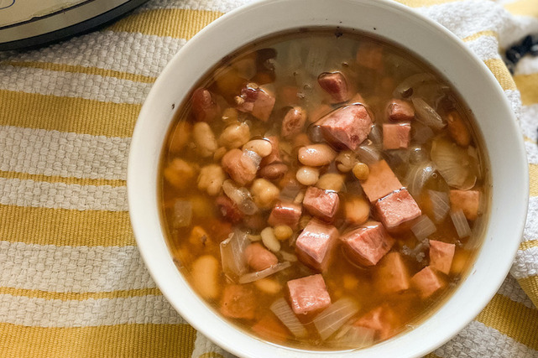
Quick one: is the diced ham cube at 316,244 under 30 mm wide?
[1] No [2] Yes
2
Quick one: is the cooked bean at 206,277 under 30 mm wide?
[1] Yes [2] No
1
In the real world, how long is the cooked bean at 206,277?
17 mm
What distance separates the diced ham cube at 316,244 from the chopped onion piece at 263,272?
[1] 24 mm [2] 49 mm
1
How far does the chopped onion piece at 263,272 lie from the point of view of this shot?
[1] 172 mm [2] 346 mm
2
